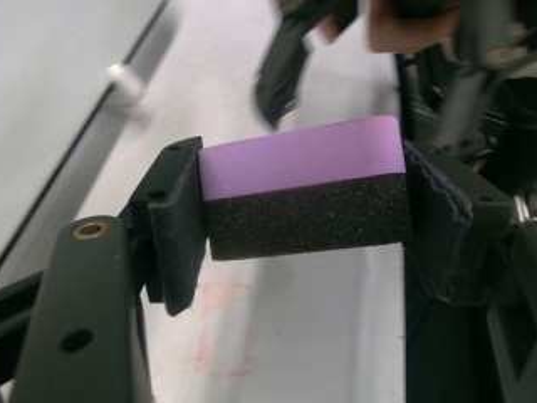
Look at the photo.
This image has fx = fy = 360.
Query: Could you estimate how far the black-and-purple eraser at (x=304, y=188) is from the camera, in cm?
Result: about 9.4 cm
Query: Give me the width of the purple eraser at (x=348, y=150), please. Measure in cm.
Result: about 1.5 cm
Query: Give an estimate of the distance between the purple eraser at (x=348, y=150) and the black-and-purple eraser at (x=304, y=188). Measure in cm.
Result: about 1.5 cm
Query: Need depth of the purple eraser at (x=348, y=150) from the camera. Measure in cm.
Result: about 9.4 cm
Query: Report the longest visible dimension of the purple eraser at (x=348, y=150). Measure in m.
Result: about 0.053 m
